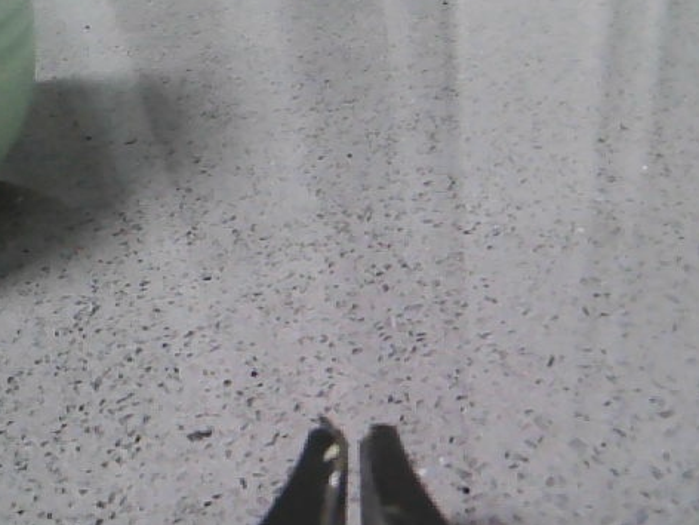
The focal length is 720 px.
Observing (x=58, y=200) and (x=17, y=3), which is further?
(x=58, y=200)

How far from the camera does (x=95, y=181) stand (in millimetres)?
296

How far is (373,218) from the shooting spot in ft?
0.813

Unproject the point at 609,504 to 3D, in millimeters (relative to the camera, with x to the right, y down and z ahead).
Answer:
(54, 50, 150)

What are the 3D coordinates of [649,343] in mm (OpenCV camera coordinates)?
(76, 21, 186)

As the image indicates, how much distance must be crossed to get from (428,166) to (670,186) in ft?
0.271

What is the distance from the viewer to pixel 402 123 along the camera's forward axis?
0.304 metres

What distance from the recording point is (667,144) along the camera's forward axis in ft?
0.861

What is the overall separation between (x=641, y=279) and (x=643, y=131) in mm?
89

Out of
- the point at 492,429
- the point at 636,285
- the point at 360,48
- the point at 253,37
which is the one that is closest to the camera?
the point at 492,429

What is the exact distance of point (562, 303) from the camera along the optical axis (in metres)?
0.202

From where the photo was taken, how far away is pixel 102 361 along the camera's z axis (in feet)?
0.676

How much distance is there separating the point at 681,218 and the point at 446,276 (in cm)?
7.6

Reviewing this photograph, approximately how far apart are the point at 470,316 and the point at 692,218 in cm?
8.1

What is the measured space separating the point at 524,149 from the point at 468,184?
0.104 feet

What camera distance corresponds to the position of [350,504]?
0.320 ft

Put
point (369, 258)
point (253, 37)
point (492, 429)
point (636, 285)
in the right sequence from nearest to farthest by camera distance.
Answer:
point (492, 429)
point (636, 285)
point (369, 258)
point (253, 37)

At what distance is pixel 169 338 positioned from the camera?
210 millimetres

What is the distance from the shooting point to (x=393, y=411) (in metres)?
0.178

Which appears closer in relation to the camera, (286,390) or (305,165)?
(286,390)

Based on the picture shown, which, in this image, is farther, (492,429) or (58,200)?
(58,200)

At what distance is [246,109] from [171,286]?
132 mm

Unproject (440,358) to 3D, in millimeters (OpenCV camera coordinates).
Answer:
(24, 25, 190)
